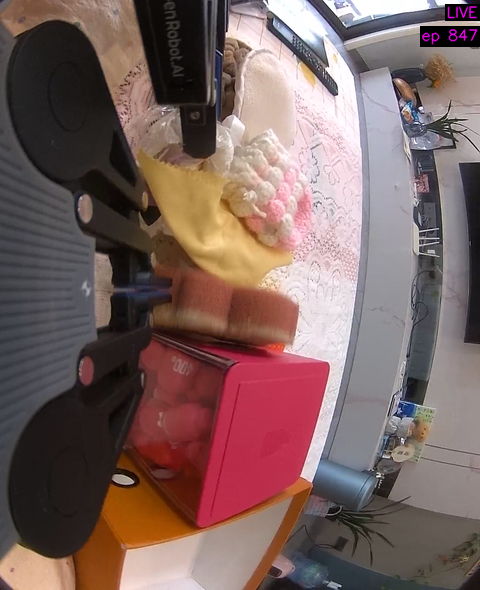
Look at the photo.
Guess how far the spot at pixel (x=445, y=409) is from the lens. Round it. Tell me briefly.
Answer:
1.2 metres or so.
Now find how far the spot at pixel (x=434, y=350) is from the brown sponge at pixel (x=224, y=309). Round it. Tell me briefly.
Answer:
Around 1.8 metres.
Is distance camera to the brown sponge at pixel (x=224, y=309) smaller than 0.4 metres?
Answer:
yes
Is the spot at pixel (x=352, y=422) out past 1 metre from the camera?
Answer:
yes
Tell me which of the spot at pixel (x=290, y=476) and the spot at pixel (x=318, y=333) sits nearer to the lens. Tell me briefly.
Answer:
That would be the spot at pixel (x=290, y=476).
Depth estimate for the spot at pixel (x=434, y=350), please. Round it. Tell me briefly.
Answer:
It's roughly 1.4 metres from the lens.
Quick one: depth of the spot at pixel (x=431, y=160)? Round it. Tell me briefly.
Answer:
It's roughly 1.5 metres from the lens.
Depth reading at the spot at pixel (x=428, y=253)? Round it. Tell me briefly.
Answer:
It's about 1.4 metres away.
